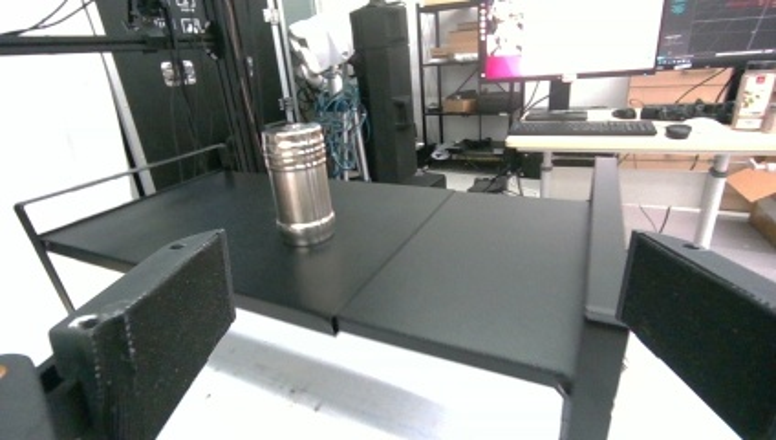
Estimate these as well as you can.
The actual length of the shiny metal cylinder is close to 8.0 cm.
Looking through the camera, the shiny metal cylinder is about 25.5 cm away.
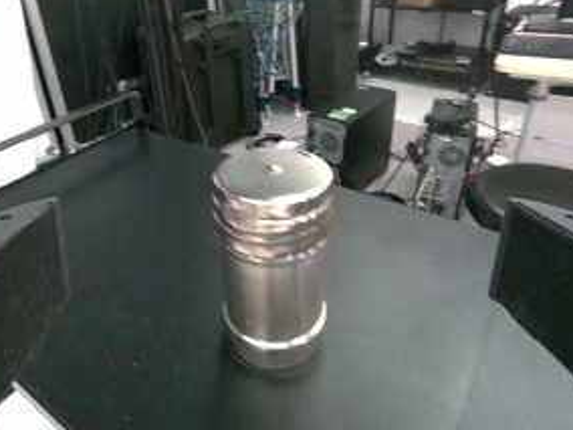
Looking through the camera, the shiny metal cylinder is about 13.8 cm away.
